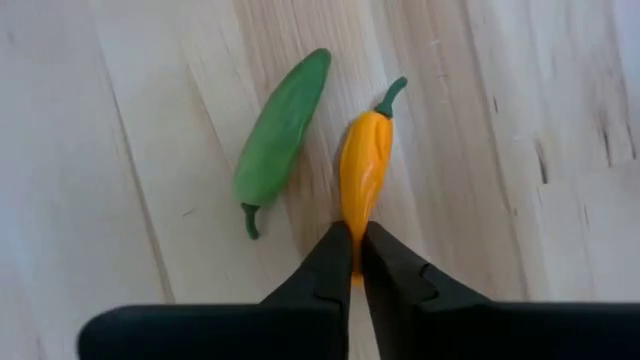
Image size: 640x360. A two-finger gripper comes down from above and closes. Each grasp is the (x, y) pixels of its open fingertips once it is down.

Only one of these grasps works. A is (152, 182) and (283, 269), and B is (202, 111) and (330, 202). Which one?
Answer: B

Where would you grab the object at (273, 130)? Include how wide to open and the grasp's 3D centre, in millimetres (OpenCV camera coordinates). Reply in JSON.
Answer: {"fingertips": [[222, 106], [336, 152]], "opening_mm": 39, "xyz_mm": [-14, -17, 106]}

